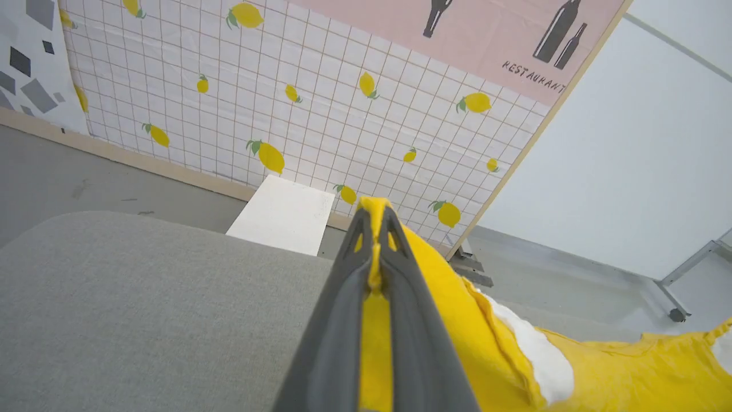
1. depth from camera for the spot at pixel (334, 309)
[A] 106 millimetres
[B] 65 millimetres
B
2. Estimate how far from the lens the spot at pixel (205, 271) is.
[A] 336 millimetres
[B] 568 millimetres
A
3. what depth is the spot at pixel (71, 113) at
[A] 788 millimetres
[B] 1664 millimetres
A
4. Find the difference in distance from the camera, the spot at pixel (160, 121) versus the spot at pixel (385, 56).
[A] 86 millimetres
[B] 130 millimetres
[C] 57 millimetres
B
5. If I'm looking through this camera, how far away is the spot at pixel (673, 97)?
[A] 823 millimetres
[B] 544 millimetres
A
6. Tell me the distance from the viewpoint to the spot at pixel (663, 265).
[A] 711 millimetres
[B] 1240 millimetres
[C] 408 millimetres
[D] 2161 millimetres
B
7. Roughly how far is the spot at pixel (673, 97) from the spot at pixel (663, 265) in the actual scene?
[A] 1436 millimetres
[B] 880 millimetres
B
